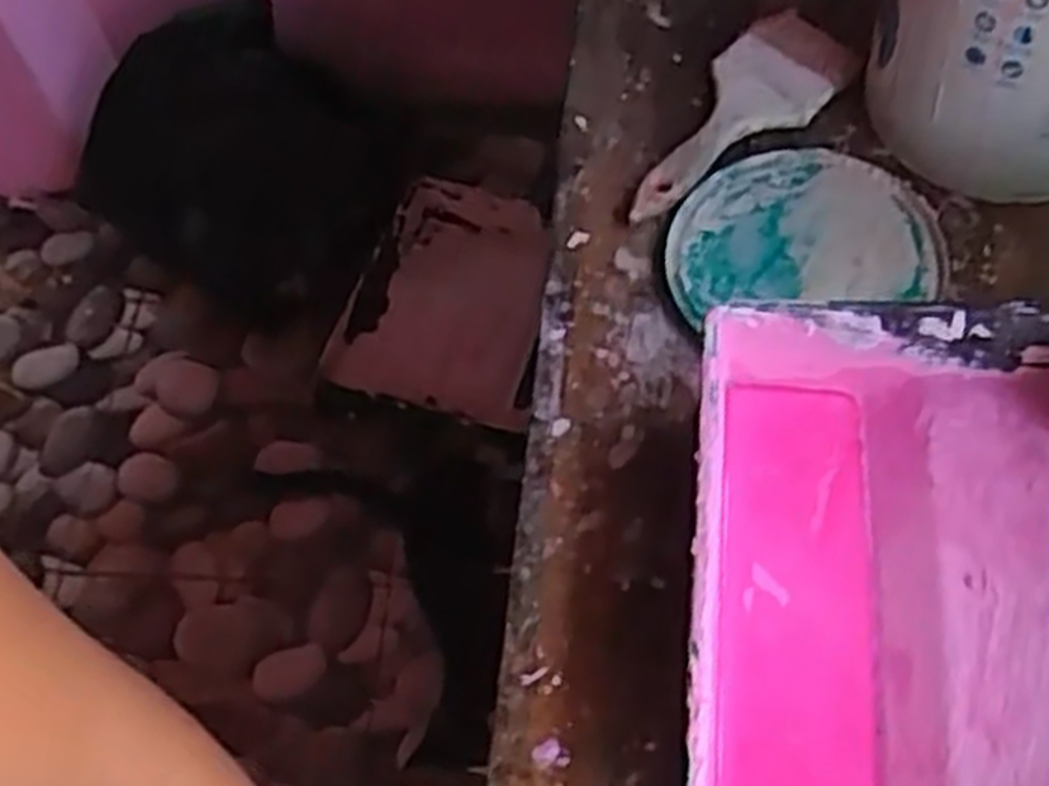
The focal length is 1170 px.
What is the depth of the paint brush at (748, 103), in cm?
72.8
